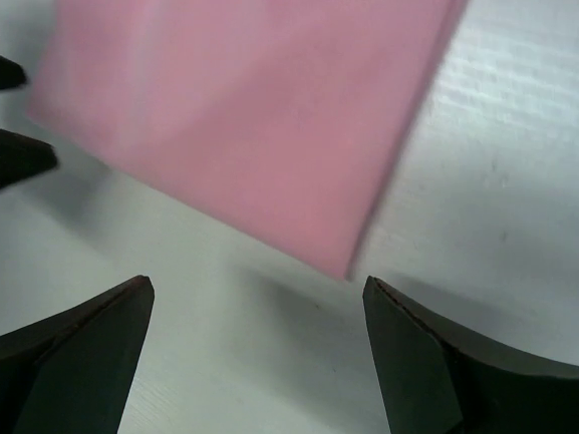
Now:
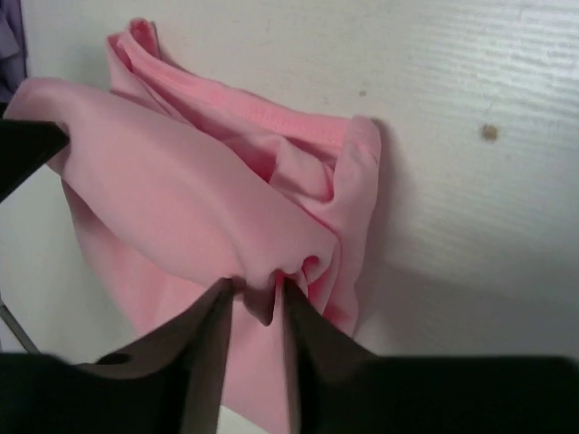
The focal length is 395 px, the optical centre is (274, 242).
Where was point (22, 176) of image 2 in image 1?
moved
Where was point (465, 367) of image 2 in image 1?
on the gripper
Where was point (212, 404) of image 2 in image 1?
on the gripper
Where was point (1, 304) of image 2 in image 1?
out of view
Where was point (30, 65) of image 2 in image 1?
out of view
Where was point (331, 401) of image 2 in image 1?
on the gripper
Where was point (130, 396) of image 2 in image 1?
on the gripper
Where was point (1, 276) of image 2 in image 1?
out of view
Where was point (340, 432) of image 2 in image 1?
on the gripper
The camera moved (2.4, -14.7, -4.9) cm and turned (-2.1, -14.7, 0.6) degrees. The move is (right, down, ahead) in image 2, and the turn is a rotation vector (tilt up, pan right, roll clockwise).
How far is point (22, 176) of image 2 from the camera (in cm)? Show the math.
Same point in image 1: it moved, so can't triangulate
Estimated depth: about 20.6 cm
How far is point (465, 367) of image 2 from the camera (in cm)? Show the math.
Same point in image 1: it moves with the camera, so can't triangulate
Estimated depth: about 3.3 cm
